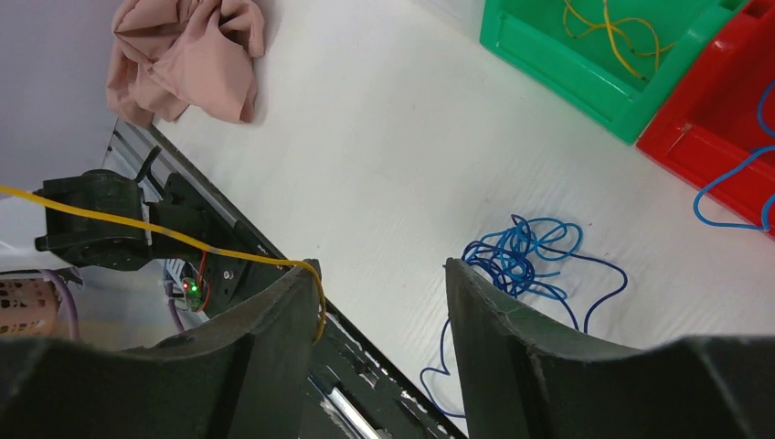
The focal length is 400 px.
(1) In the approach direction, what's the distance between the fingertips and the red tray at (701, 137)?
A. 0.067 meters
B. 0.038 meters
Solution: A. 0.067 meters
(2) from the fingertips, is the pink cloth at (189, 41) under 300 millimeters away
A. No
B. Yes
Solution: A. No
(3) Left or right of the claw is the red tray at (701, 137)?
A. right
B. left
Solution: A. right
